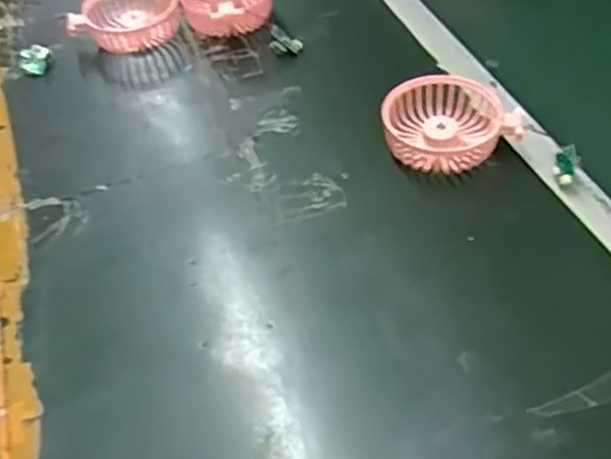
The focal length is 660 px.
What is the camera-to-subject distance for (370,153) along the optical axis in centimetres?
53.0

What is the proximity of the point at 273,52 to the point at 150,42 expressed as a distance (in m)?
0.119

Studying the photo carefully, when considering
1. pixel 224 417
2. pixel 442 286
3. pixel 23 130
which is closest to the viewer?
pixel 224 417

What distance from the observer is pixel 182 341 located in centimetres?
43.0

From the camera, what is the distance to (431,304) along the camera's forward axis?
16.68 inches

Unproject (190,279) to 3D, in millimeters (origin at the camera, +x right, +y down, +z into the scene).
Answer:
(-80, 35, 464)

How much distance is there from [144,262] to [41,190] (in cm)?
11.3

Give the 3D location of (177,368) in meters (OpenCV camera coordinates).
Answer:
(-0.080, 0.087, 0.419)

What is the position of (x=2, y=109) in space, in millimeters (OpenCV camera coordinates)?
(-262, -104, 581)

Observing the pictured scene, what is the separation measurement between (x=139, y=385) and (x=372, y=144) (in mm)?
258

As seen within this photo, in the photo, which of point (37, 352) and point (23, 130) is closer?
point (37, 352)

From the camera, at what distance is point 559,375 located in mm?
387

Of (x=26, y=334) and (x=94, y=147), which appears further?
(x=94, y=147)

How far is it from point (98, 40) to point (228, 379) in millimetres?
376

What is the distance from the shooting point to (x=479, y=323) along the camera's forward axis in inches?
16.08

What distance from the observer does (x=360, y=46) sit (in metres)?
0.613

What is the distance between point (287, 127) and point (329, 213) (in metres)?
0.102

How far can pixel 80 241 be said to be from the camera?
495 millimetres

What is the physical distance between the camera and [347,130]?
1.816 ft

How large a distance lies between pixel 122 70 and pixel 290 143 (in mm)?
198

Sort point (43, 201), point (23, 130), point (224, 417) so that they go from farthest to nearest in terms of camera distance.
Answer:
point (23, 130), point (43, 201), point (224, 417)

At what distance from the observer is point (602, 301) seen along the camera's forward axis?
0.417m
